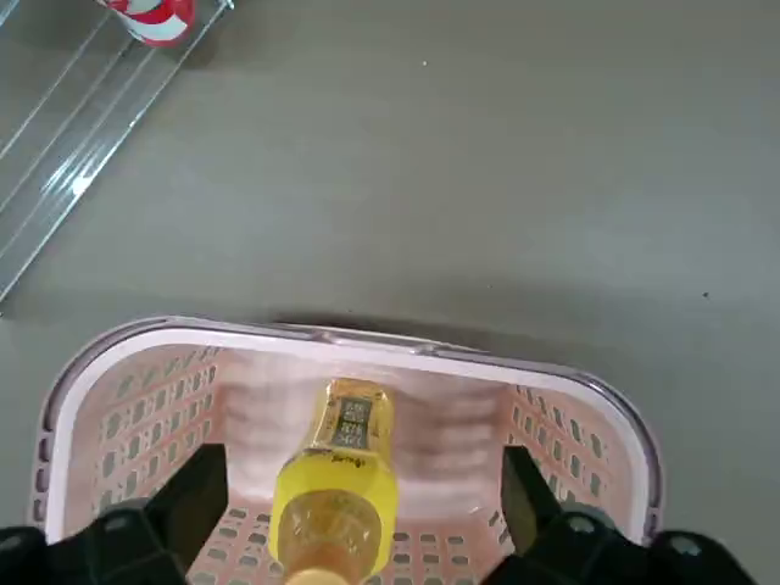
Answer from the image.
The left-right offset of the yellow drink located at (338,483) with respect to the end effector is 18 millimetres left.
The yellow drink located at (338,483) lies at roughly 220 millimetres from the camera.
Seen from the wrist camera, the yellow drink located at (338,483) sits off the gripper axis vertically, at 43 millimetres down.
